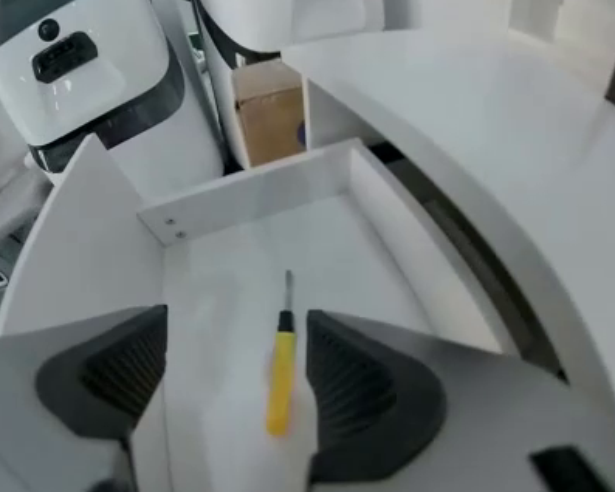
> For this image, determine the depth of pixel (434, 324). A rough figure will do.
around 25cm
> Of the open drawer at (251, 189) and pixel (288, 37), which lies nearer to the camera?
the open drawer at (251, 189)
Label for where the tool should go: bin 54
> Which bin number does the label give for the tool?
The label says the tool goes in bin 54.
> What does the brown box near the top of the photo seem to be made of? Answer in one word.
Cardboard
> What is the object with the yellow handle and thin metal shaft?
It is a screwdriver.
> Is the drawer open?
Yes, the drawer is open.
> Let me know the depth of the screwdriver at (278, 378). A rough figure will do.
around 22cm
> Please compute the straight-line distance between the open drawer at (251, 189) and the screwdriver at (278, 378). A rough figure will do.
around 21cm
